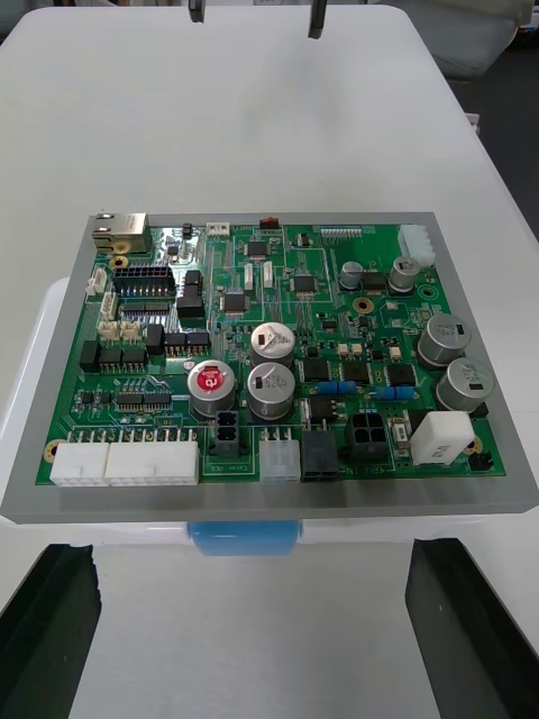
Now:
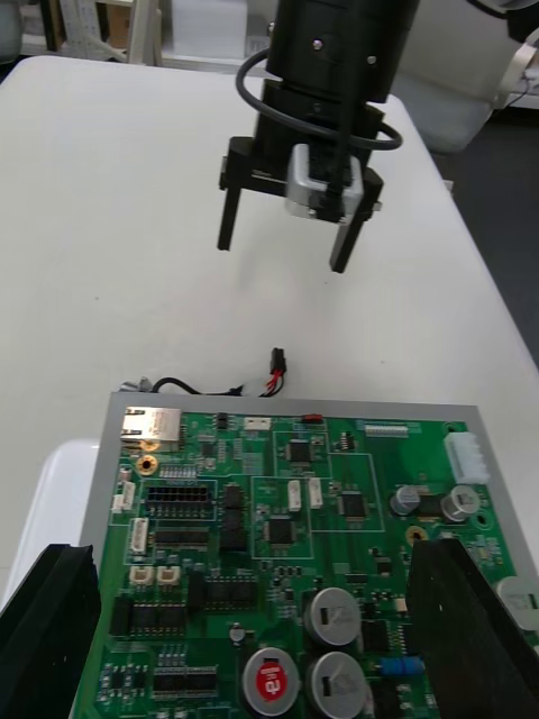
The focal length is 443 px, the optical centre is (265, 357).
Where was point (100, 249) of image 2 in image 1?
[105, 170]
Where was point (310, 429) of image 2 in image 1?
[268, 233]
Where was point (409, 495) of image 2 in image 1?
[353, 267]
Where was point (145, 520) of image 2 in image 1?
[113, 294]
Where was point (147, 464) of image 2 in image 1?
[119, 262]
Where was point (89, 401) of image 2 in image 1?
hidden
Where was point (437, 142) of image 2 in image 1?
[457, 67]
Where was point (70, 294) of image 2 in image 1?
[78, 209]
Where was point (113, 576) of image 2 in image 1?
[87, 335]
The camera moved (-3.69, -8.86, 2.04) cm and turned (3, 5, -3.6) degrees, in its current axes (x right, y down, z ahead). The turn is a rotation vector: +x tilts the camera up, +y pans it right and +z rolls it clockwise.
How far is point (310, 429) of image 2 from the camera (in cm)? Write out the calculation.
In image 1: (268, 233)
Lens distortion: small
Corrected for the turn = (268, 233) rotated by (-3, -5, 3.6) degrees = (236, 257)
Parallax in y = 257 − 429 = -172 px
Pixels from centre = 257 − 357 = -100 px
Depth = (focal length × move down − pixels from centre × move ahead) ÷ parallax = (443 × (-8.86) − (-100) × 2.04) ÷ (-172) = (-3924.98 − (-204)) ÷ (-172) = -3720.98 ÷ (-172) = 21.6 cm
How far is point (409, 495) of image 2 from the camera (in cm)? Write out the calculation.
In image 1: (353, 267)
Lens distortion: small
Corrected for the turn = (353, 267) rotated by (-3, -5, 3.6) degrees = (317, 296)
Parallax in y = 296 − 495 = -199 px
Pixels from centre = 296 − 357 = -61 px
Depth = (focal length × move down − pixels from centre × move ahead) ÷ parallax = (443 × (-8.86) − (-61) × 2.04) ÷ (-199) = (-3924.98 − (-124.44)) ÷ (-199) = -3800.54 ÷ (-199) = 19.1 cm
